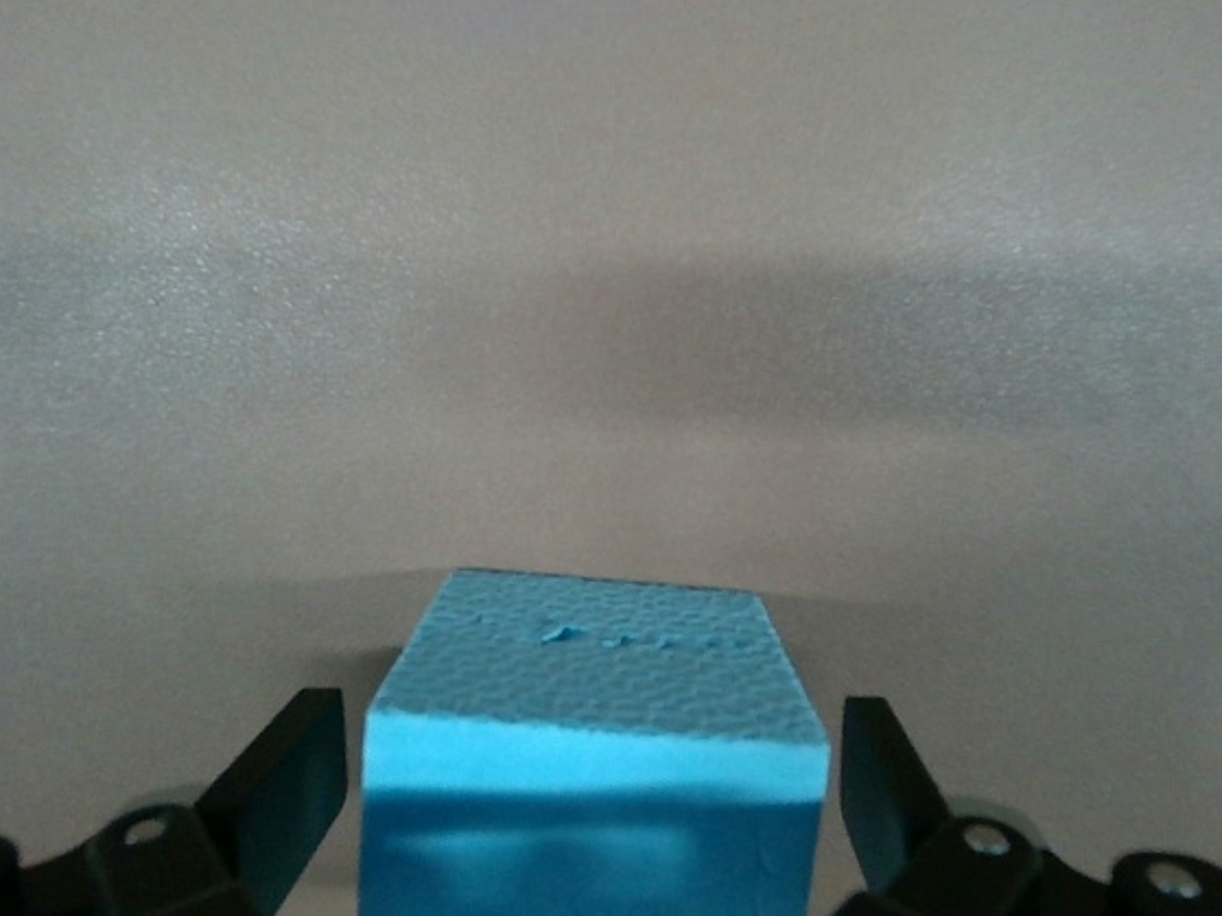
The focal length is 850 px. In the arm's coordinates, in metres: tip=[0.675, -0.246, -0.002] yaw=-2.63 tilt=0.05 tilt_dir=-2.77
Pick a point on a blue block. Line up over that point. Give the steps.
Blue block: pixel (600, 753)
Spot straight below the gripper: (594, 728)
Error right in the picture ≈ 0.003 m
Error up in the picture ≈ 0.025 m (measured parallel to the ground, though from here the point appears below the landing spot)
Picture right, in the arm's axes = (cos(yaw), sin(yaw)) = (cos(-2.63), sin(-2.63)) = (-0.872, -0.490)
Picture up, in the arm's axes = (-sin(yaw), cos(yaw)) = (0.490, -0.872)
Move = error right × picture right + error up × picture up = 0.003 × (-0.872, -0.490) + 0.025 × (0.490, -0.872) = (0.010, -0.023) m
Target = tip + move = (0.675, -0.246) + (0.010, -0.023) = (0.685, -0.269) m
Distance to move = √(0.010² + (-0.023)²) = 0.025 m
Already lined up (within 0.02 m)? 0.025 ≥ 0.02, so no
